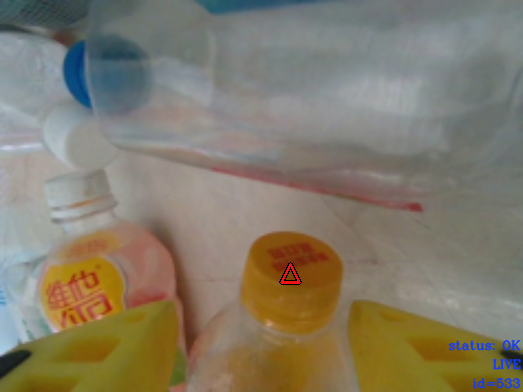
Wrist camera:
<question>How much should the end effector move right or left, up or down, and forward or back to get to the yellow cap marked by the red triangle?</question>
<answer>0.7 centimetres right, 1.6 centimetres up and 0.0 centimetres back</answer>
